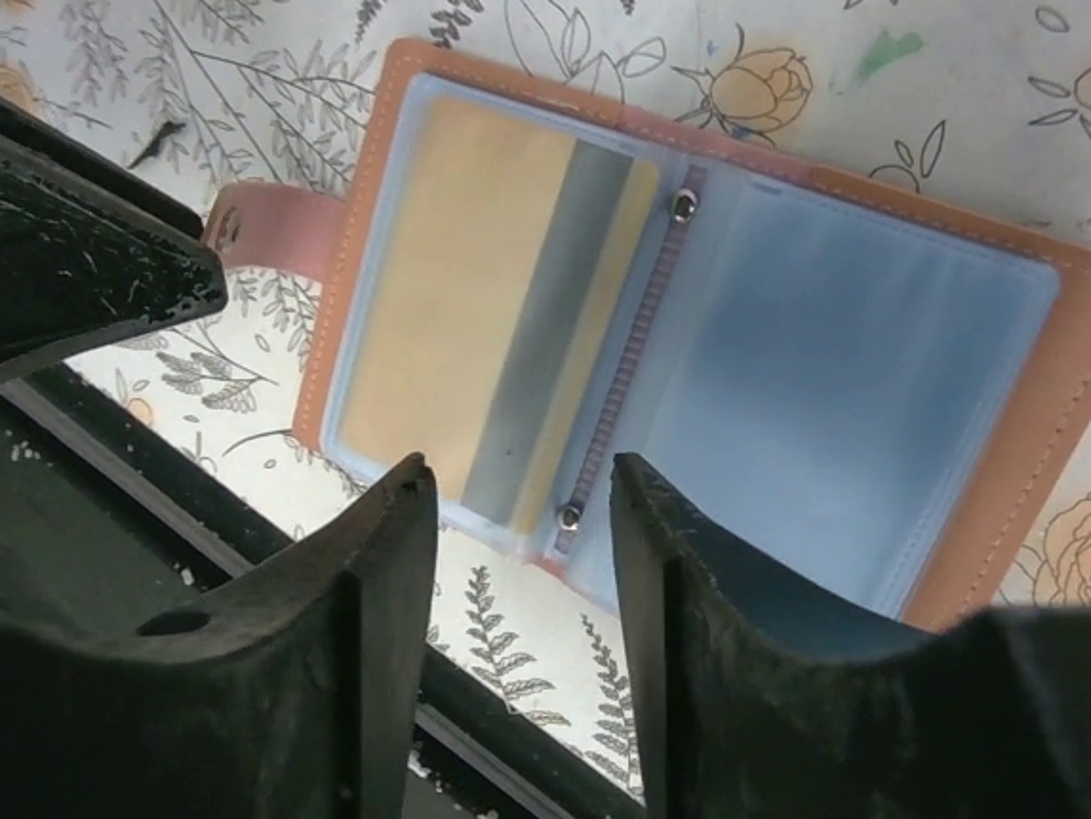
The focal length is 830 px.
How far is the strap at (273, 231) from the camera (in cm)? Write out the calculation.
True size ≈ 2.1 cm
Edges: (268, 266), (280, 185)
Apparent size = √((280 - 268)² + (266 - 185)²) = 82 px
Distance = focal length · true size / apparent size = 830 · 2.1 / 82 = 21.3 cm
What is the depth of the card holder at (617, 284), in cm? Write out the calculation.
True size ≈ 16.1 cm
Edges: (331, 265), (1050, 491)
Apparent size = √((1050 - 331)² + (491 - 265)²) = 754 px
Distance = focal length · true size / apparent size = 830 · 16.1 / 754 = 17.7 cm
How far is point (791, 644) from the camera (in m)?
0.063
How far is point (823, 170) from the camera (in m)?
0.158
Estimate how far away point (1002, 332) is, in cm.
14.2
